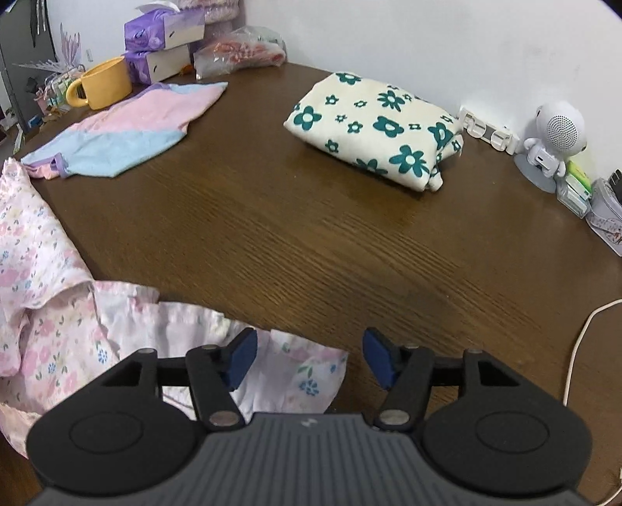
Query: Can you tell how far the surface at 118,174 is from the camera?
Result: Looks like 263mm.
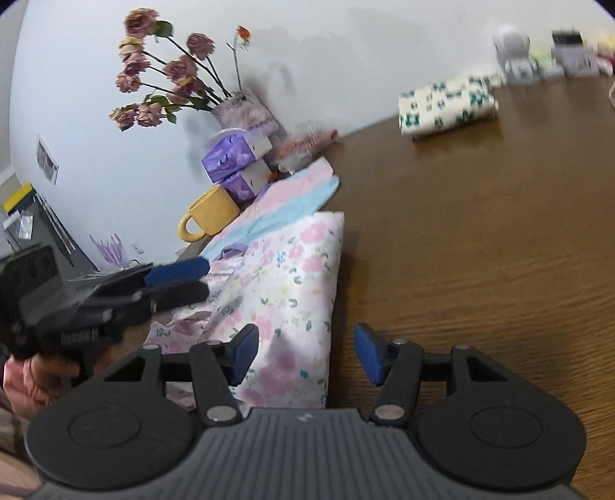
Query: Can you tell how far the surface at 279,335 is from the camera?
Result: Looks like 159mm.
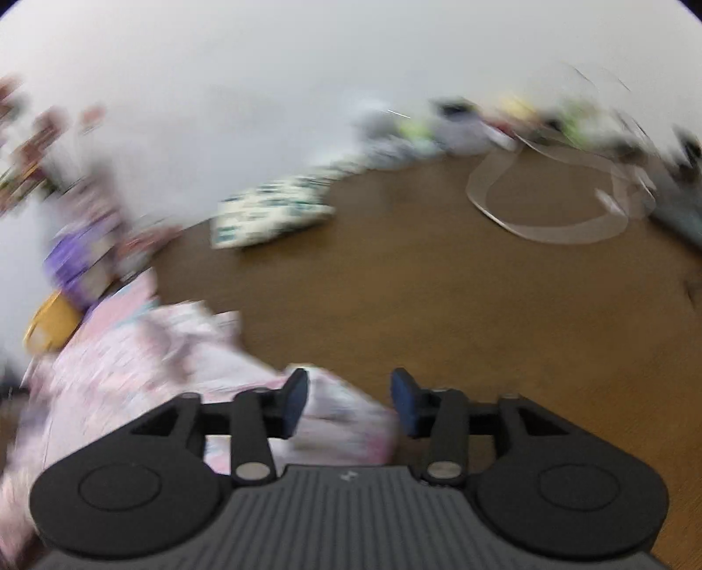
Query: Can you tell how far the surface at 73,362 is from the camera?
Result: Looks like 322mm.
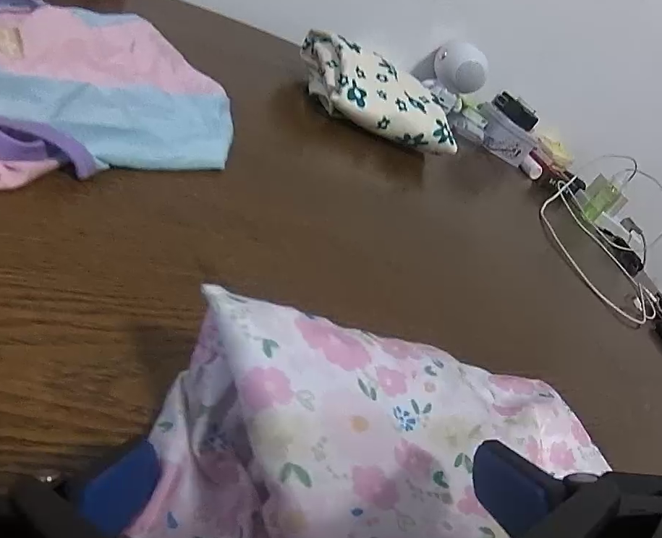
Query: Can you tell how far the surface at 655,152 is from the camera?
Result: Looks like 1060mm.
